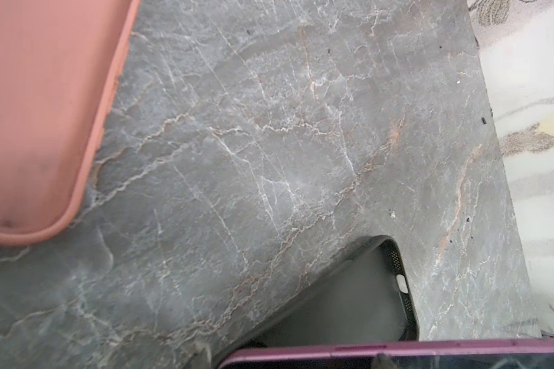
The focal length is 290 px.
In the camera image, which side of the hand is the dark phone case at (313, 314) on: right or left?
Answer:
right
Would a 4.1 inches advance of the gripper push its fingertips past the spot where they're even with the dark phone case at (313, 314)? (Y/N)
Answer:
Y
